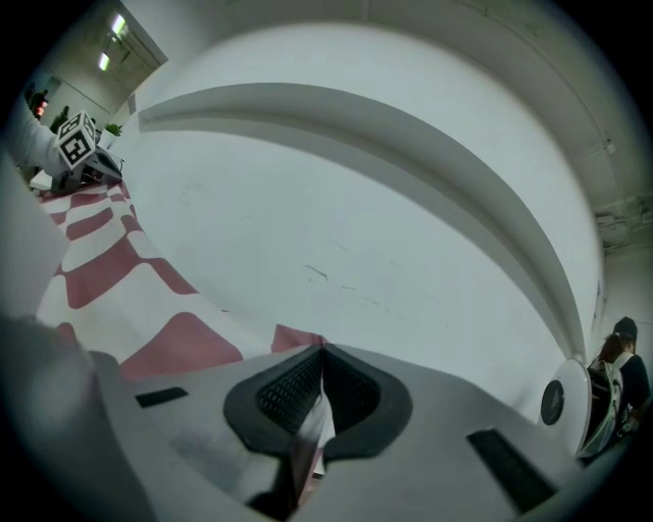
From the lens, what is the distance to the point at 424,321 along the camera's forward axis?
39.2 centimetres

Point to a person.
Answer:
[637, 377]

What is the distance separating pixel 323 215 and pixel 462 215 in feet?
1.53

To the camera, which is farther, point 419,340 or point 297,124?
point 297,124

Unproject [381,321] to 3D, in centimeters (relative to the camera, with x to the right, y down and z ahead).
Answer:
(15.3, 16.3, 40.2)

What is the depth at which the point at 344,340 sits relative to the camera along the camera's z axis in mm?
406

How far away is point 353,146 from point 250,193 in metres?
0.38

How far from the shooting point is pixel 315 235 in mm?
430

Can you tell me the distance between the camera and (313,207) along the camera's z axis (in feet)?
1.43

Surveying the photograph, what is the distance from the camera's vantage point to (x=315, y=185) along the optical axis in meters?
0.44

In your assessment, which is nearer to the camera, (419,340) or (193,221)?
(419,340)

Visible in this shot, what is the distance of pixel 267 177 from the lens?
1.484 ft

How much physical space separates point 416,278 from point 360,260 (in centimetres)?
17.4

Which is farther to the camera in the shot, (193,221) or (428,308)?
(193,221)

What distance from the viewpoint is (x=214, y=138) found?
1.592 ft

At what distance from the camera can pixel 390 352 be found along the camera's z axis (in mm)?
394

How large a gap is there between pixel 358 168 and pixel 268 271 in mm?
425

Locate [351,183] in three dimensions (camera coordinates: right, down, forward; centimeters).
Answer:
(7.5, -24.9, 43.3)
